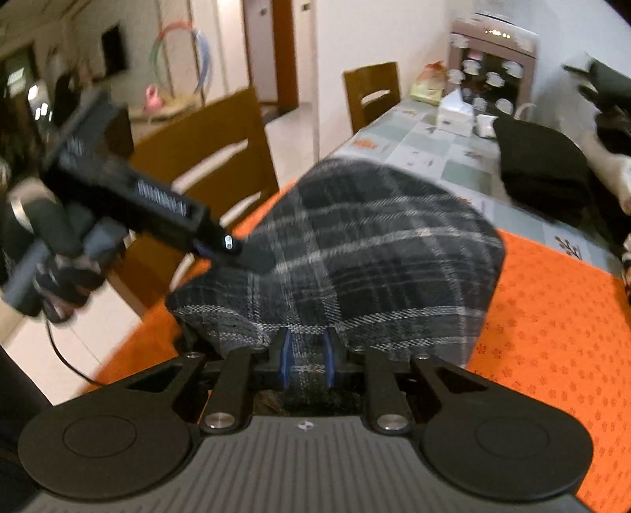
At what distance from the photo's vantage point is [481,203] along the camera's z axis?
1.312ft

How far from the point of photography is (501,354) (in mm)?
225

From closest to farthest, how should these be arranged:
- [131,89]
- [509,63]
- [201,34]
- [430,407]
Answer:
1. [430,407]
2. [509,63]
3. [201,34]
4. [131,89]

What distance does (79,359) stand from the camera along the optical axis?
3.384 ft

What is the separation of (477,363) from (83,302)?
0.331 metres

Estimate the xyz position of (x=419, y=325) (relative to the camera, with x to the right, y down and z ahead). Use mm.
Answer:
(62, 34, 155)

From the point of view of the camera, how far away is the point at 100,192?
15.1cm

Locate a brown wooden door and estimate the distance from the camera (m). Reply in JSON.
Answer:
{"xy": [285, 51], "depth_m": 2.804}

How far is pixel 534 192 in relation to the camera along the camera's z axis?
1.158 feet

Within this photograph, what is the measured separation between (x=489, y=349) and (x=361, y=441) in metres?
0.246

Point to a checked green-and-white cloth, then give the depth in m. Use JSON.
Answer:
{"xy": [445, 154], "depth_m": 0.522}

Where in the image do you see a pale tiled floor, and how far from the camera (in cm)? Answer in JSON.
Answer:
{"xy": [292, 133], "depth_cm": 263.7}

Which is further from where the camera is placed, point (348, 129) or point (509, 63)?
point (348, 129)

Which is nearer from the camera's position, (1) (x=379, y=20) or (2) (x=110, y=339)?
(1) (x=379, y=20)

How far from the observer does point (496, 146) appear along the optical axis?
0.573 m

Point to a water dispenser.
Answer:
(492, 51)

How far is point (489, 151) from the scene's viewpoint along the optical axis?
545mm

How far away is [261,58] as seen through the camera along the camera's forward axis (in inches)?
112.37

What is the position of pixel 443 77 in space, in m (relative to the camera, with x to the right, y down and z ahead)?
(0.441, -0.612, 0.742)

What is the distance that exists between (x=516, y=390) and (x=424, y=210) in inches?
7.25

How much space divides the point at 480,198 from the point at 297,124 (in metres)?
2.827
